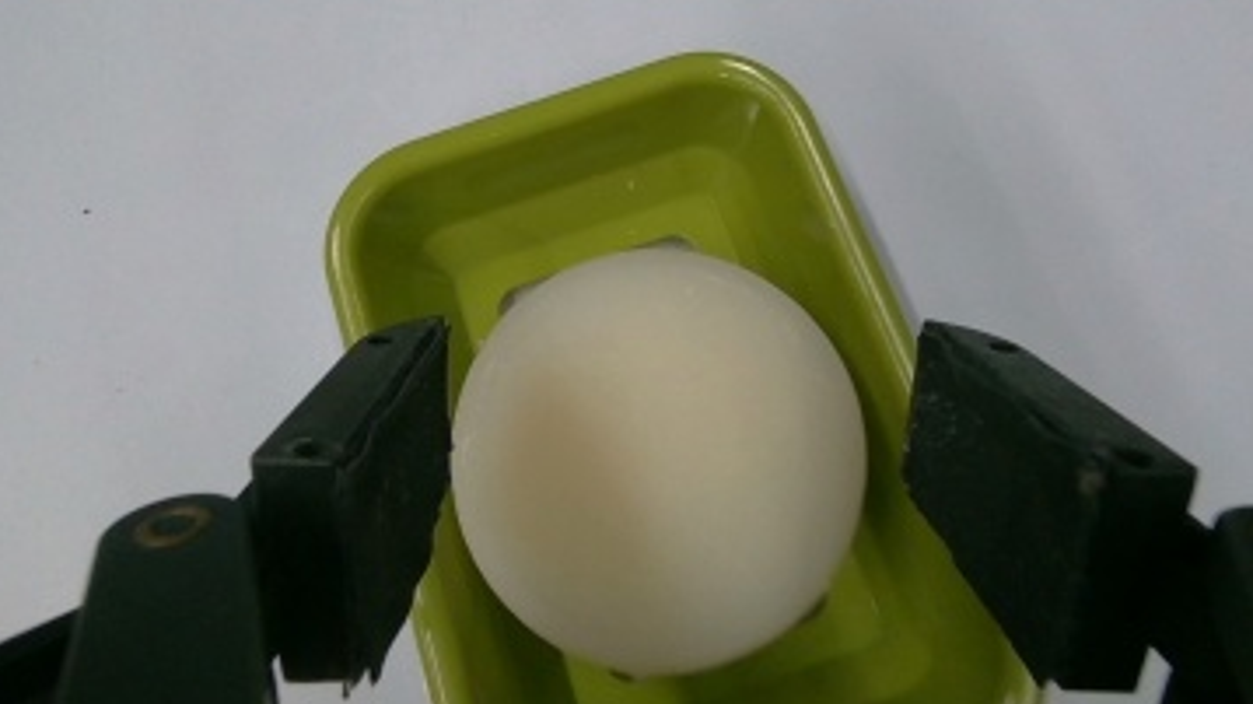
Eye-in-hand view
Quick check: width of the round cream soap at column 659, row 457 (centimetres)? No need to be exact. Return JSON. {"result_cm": 7}
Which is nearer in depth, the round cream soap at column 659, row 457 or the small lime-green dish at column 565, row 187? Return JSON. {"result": "round cream soap"}
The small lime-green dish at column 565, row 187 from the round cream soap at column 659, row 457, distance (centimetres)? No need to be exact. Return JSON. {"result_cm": 7}
